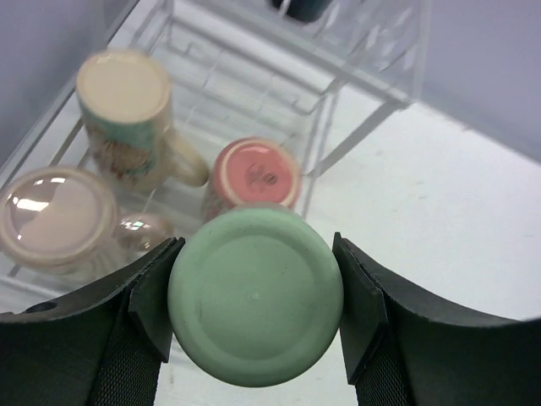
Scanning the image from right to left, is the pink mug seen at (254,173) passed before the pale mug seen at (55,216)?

yes

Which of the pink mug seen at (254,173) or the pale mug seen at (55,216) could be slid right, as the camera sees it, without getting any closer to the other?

the pink mug

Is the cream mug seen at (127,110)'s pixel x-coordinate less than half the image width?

yes

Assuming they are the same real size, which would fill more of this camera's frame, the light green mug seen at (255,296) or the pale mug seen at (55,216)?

the light green mug

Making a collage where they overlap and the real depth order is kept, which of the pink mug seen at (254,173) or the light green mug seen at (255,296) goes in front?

the light green mug

